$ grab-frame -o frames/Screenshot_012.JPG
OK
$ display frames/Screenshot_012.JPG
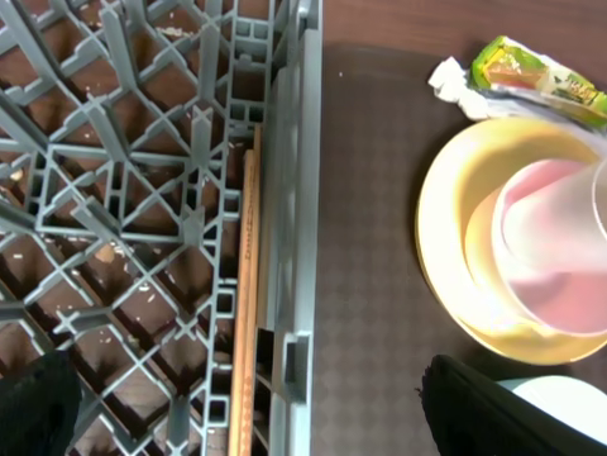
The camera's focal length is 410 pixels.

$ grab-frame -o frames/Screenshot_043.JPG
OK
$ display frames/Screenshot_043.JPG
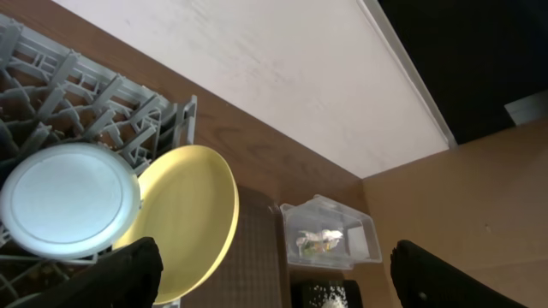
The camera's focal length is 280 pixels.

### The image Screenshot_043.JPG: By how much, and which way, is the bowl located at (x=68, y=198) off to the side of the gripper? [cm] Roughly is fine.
Measured sideways from the fingers, the position of the bowl located at (x=68, y=198) is 18 centimetres to the left.

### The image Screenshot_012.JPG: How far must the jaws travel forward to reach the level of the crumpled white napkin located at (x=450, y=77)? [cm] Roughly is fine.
Only counting the approach direction, the crumpled white napkin located at (x=450, y=77) is forward of the fingertip plane by 27 centimetres.

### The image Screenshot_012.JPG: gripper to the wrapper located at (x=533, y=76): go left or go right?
Relative to the end effector, the wrapper located at (x=533, y=76) falls on the right.

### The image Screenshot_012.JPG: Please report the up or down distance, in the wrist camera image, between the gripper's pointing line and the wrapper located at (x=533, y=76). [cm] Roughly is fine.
To bring the jaws onto the wrapper located at (x=533, y=76) vertically in the wrist view, the gripper should travel 4 centimetres up.

